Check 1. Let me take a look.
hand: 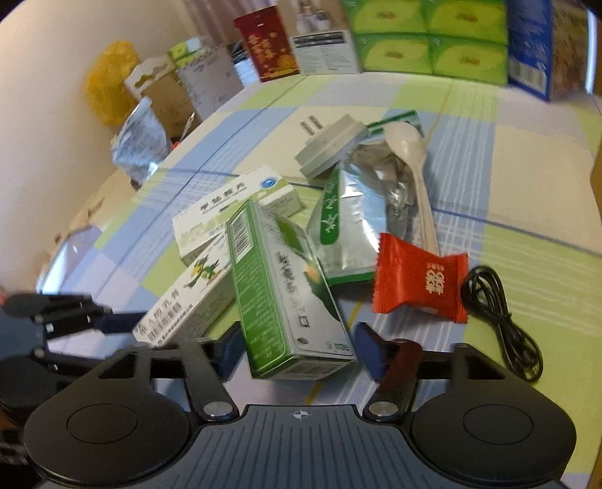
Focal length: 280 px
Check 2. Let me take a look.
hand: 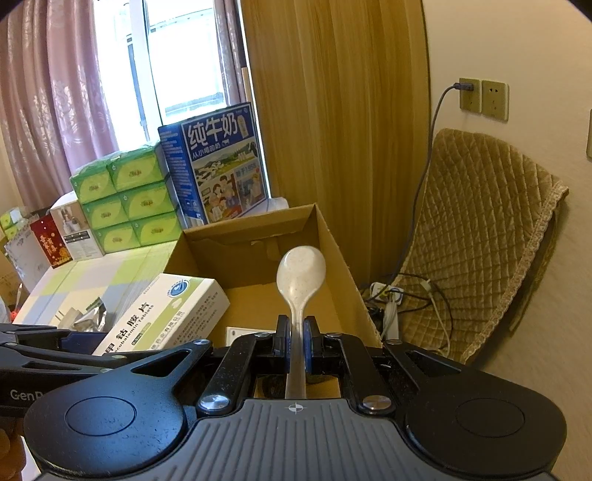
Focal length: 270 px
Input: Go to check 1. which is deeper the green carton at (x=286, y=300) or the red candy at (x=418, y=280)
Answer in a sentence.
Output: Between the green carton at (x=286, y=300) and the red candy at (x=418, y=280), the greater distance from the camera belongs to the red candy.
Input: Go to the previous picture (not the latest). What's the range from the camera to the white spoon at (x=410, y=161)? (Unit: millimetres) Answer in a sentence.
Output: The camera sees the white spoon at (x=410, y=161) at a depth of 195 mm.
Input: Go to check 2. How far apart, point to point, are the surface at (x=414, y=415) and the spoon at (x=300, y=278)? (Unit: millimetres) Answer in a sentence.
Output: The surface at (x=414, y=415) and the spoon at (x=300, y=278) are 115 mm apart.
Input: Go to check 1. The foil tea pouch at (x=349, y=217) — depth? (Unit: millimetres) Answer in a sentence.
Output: The camera is separated from the foil tea pouch at (x=349, y=217) by 190 mm.
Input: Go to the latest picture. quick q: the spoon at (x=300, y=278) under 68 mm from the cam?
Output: No.
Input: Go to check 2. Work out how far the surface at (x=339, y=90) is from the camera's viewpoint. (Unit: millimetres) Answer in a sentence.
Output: The distance from the camera to the surface at (x=339, y=90) is 623 mm.
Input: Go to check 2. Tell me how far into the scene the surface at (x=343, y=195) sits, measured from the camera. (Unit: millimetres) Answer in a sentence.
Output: In camera coordinates, the surface at (x=343, y=195) has a depth of 795 mm.
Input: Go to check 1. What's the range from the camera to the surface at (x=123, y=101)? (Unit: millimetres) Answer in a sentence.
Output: The estimated depth of the surface at (x=123, y=101) from the camera is 1098 mm.
